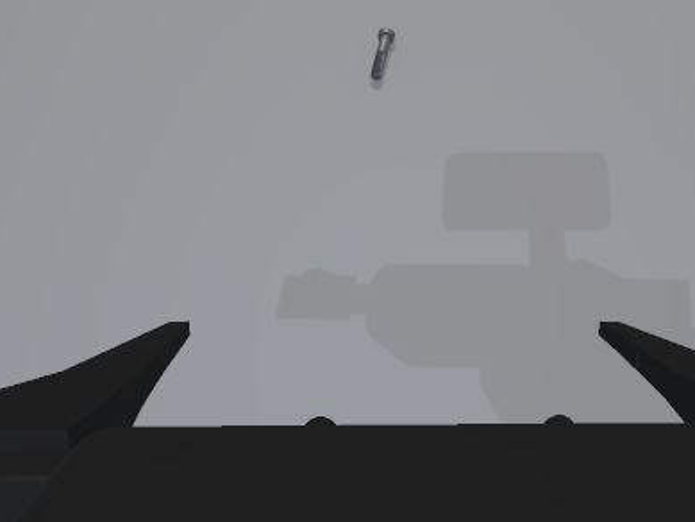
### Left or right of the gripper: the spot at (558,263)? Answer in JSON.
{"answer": "right"}

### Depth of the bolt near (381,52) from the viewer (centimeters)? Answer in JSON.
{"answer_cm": 27.0}

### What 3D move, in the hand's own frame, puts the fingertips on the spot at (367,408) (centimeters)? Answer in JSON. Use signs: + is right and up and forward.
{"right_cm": -0.5, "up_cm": -6.5, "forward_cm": 6.5}

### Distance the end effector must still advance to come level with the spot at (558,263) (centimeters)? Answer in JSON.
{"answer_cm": 9.4}

